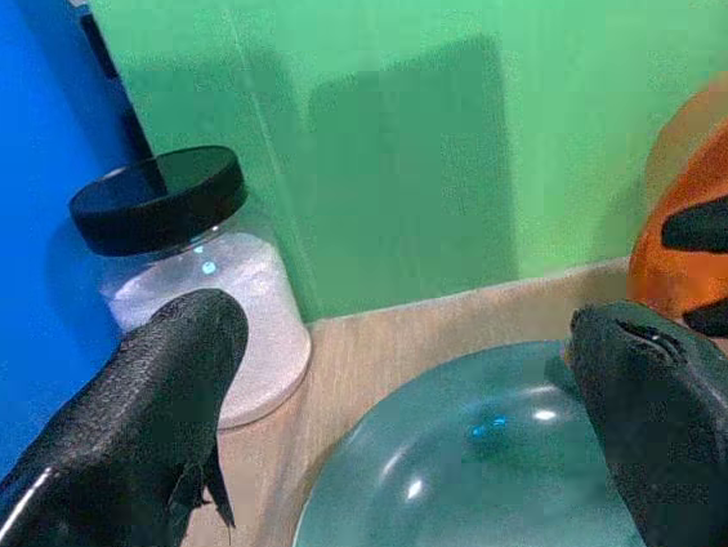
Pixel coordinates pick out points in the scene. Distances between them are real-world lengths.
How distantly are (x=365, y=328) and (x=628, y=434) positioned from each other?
320mm

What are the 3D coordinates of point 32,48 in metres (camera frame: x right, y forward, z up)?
(-0.197, 0.310, 0.134)

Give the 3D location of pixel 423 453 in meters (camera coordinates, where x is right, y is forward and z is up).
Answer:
(0.029, 0.260, -0.090)

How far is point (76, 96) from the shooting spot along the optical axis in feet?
1.110

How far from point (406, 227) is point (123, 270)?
19.1cm

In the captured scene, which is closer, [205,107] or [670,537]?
[670,537]

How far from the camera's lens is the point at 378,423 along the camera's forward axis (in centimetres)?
26.9

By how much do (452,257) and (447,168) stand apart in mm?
70

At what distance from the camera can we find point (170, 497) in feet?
0.225

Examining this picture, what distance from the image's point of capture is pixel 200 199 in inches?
10.46

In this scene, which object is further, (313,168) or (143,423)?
(313,168)

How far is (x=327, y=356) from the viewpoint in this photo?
0.374m

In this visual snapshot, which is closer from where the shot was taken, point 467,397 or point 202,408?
point 202,408

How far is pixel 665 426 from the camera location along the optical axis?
0.228ft

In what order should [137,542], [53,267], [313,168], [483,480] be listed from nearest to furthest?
[137,542] < [483,480] < [53,267] < [313,168]

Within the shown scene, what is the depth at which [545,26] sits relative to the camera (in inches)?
12.56

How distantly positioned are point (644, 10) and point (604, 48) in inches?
1.15

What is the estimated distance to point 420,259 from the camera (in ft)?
1.290

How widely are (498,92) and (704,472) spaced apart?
311 mm

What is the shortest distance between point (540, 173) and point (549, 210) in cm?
3.1

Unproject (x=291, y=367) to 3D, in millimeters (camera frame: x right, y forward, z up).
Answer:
(-48, 344, -62)

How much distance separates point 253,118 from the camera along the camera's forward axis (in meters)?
0.335

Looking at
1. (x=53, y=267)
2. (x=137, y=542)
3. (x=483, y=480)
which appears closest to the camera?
(x=137, y=542)
